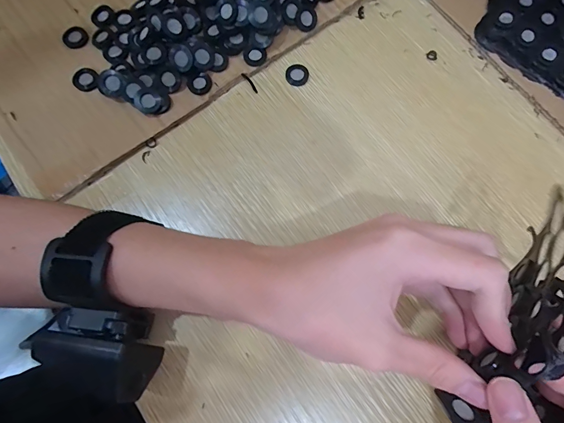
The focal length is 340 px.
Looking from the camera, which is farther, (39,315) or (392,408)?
(39,315)

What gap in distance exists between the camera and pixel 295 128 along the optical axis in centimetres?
26.4

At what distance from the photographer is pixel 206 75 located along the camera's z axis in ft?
0.87

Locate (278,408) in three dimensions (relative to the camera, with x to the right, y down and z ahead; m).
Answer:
(-0.002, 0.125, 0.214)

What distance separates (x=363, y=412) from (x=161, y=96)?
26.4 cm

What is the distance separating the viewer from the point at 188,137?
0.861ft

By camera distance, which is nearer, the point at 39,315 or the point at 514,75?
the point at 514,75

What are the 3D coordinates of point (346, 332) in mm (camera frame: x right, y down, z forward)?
(29, 55, 152)

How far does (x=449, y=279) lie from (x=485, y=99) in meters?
0.20

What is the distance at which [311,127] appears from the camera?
0.26 m

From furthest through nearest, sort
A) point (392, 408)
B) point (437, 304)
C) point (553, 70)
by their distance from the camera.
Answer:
point (553, 70) → point (392, 408) → point (437, 304)

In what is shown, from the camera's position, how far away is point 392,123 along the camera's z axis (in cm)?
26.4

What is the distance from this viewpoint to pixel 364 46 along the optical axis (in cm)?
28.3

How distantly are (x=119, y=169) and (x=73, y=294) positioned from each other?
0.10 m

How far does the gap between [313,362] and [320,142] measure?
0.514 feet

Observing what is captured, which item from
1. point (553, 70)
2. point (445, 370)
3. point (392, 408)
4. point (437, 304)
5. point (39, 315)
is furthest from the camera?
point (39, 315)

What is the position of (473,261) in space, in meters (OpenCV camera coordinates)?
(0.082, 0.021, 0.140)

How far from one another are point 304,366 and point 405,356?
0.08 m

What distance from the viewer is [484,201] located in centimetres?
24.4

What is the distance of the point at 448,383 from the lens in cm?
15.6

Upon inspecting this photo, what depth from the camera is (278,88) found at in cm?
27.3

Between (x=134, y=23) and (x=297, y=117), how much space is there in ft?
0.50

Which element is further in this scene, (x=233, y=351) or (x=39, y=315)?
(x=39, y=315)
